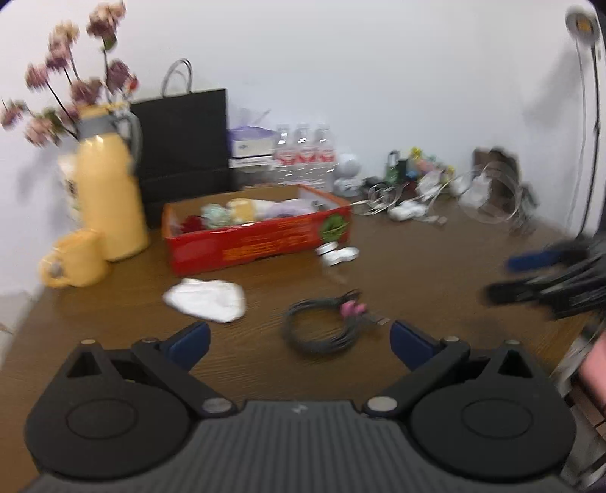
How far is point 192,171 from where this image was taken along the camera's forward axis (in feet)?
2.10

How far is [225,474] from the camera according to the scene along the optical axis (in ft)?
0.12

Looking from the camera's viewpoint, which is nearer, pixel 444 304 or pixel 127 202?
pixel 444 304

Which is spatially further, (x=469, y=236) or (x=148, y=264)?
(x=469, y=236)

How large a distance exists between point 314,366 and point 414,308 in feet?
0.54

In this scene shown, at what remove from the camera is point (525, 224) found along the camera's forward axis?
62.9 cm

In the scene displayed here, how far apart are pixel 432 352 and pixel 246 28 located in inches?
34.34

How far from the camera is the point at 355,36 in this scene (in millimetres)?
713

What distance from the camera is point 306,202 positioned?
0.66m

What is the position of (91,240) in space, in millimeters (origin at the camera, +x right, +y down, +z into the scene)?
(-373, -22, 401)

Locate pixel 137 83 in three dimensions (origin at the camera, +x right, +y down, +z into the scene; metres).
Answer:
(-0.331, -0.343, 0.426)

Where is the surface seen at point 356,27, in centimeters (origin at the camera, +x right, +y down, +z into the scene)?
(18.2, -73.9, 69.9)

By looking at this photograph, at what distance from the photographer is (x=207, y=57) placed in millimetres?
610

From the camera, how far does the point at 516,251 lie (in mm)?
493

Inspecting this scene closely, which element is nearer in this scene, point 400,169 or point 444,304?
point 444,304

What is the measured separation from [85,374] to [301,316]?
0.29m

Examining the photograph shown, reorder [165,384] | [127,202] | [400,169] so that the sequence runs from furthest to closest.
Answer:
[400,169] > [127,202] > [165,384]

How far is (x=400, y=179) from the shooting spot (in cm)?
92.7

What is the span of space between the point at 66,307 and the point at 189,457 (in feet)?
1.56

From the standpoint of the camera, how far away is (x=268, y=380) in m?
0.26

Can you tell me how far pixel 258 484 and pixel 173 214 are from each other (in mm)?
623

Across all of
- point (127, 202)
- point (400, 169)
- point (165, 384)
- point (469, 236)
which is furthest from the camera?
point (400, 169)

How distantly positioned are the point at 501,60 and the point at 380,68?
2.886 feet
